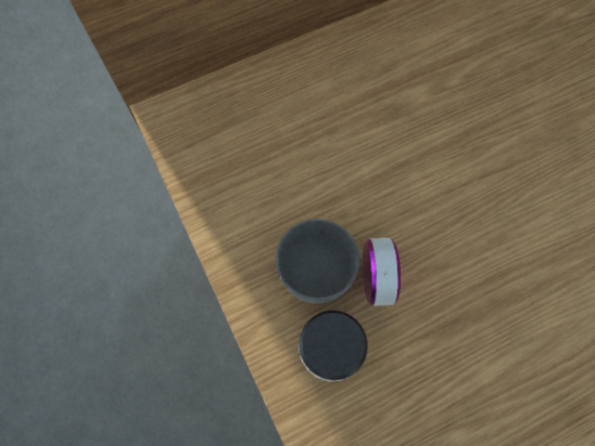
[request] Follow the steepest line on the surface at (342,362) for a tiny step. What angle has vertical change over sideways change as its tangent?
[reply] 0 deg.
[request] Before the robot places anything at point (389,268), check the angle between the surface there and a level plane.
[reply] 11 deg.
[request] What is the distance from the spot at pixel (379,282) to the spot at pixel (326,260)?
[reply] 4 inches.
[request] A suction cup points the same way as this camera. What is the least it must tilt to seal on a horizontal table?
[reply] 20 deg.
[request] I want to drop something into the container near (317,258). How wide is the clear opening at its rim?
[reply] 4 inches.
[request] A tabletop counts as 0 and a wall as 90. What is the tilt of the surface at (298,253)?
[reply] 0 deg.
